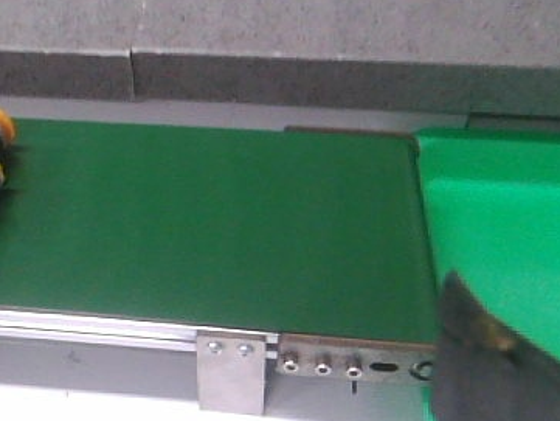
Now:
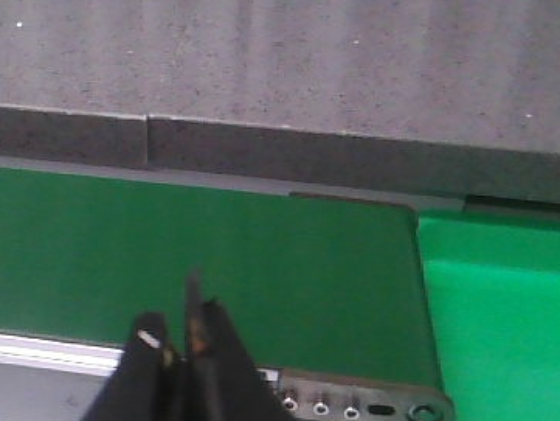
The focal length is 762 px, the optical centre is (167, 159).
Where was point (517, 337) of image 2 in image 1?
[521, 260]
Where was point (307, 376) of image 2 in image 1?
[308, 340]
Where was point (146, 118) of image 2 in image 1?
[129, 54]
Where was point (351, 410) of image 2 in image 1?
[353, 370]
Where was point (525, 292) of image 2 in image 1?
[529, 210]
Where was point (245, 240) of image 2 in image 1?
[240, 185]
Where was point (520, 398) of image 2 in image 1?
[523, 326]
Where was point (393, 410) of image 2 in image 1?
[396, 367]
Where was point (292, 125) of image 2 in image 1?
[285, 51]
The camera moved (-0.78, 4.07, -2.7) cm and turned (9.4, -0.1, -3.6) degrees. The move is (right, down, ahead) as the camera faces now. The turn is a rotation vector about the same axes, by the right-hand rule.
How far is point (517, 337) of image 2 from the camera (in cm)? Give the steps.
Same point in image 1: (521, 260)
Lens distortion: small
Corrected for the turn = (521, 260) rotated by (-9.4, 0.1, 3.6) degrees = (525, 415)
Disparity in y = 415 - 337 = 78 px
Pixels from centre = 415 - 159 = 256 px
Depth = (focal length · move down - pixels from centre · move ahead) / disparity = (762 · 4.07 - 256 · (-2.7)) / 78 = (3101.34 - (-691.2)) / 78 = 3792.54 / 78 = 48.6 cm
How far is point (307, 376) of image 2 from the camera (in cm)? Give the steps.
Same point in image 1: (308, 340)
Lens distortion: small
Corrected for the turn = (308, 340) rotated by (-9.4, 0.1, 3.6) degrees = (301, 488)
Disparity in y = 488 - 376 = 112 px
Pixels from centre = 488 - 159 = 329 px
Depth = (focal length · move down - pixels from centre · move ahead) / disparity = (762 · 4.07 - 329 · (-2.7)) / 112 = (3101.34 - (-888.3)) / 112 = 3989.64 / 112 = 35.6 cm
